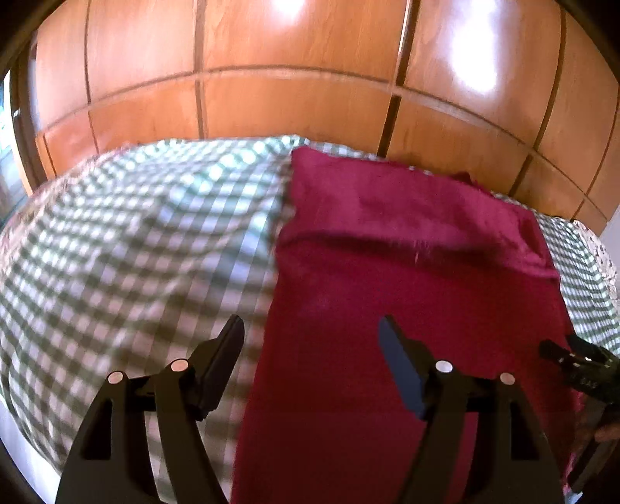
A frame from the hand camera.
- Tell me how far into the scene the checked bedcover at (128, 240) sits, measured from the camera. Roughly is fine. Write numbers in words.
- Eight inches.
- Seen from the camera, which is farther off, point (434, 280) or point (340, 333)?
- Point (434, 280).
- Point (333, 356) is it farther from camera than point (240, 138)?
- No.
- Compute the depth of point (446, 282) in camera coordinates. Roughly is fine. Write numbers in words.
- Eight inches.
